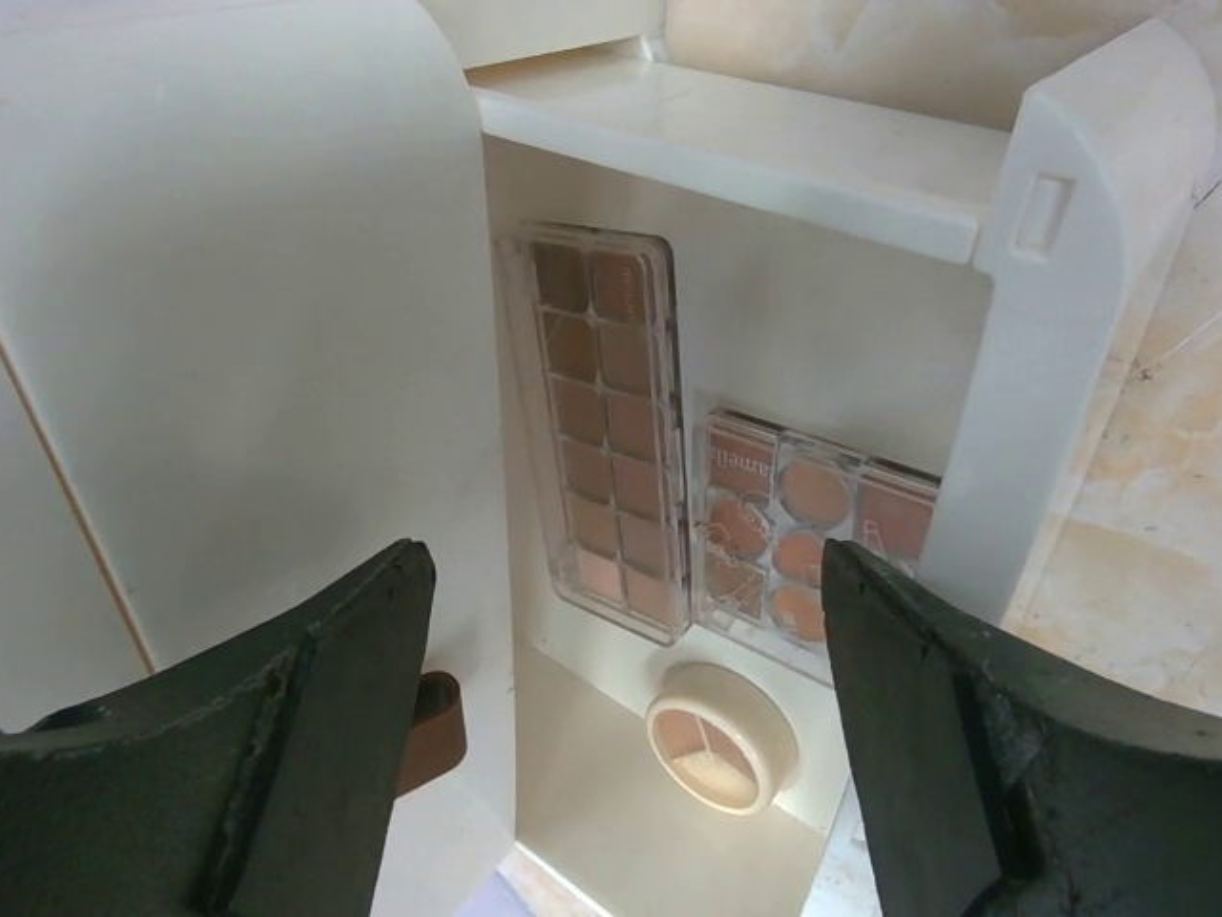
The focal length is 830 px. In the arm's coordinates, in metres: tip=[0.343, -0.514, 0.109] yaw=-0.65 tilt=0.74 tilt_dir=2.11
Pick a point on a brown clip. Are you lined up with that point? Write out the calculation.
Brown clip: at (436, 746)
Going straight down, the gripper lands at: (850, 385)
Gap right in the picture ≈ -0.029 m
Gap up in the picture ≈ -0.048 m
Picture right, in the arm's axes = (cos(yaw), sin(yaw)) = (cos(-0.65), sin(-0.65)) = (0.796, -0.605)
Picture up, in the arm's axes = (-sin(yaw), cos(yaw)) = (0.605, 0.796)
Move = gap right × picture right + gap up × picture up = -0.029 × (0.796, -0.605) + (-0.048) × (0.605, 0.796) = (-0.052, -0.021) m
New position = tip + move = (0.343, -0.514) + (-0.052, -0.021) = (0.291, -0.535) m
Length of the move = √((-0.052)² + (-0.021)²) = 0.056 m
Lined up (within 0.02 m)? 0.056 ≥ 0.02, so no
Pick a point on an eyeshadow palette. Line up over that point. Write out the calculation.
Eyeshadow palette: at (789, 491)
Going straight down, the gripper lands at: (850, 385)
Gap right in the picture ≈ -0.006 m
Gap up in the picture ≈ -0.027 m
Picture right, in the arm's axes = (cos(yaw), sin(yaw)) = (cos(-0.65), sin(-0.65)) = (0.796, -0.605)
Picture up, in the arm's axes = (-sin(yaw), cos(yaw)) = (0.605, 0.796)
Move = gap right × picture right + gap up × picture up = -0.006 × (0.796, -0.605) + (-0.027) × (0.605, 0.796) = (-0.021, -0.018) m
New position = tip + move = (0.343, -0.514) + (-0.021, -0.018) = (0.322, -0.532) m
Length of the move = √((-0.021)² + (-0.018)²) = 0.028 m
Lined up to begin with (within 0.02 m)? 0.028 ≥ 0.02, so no
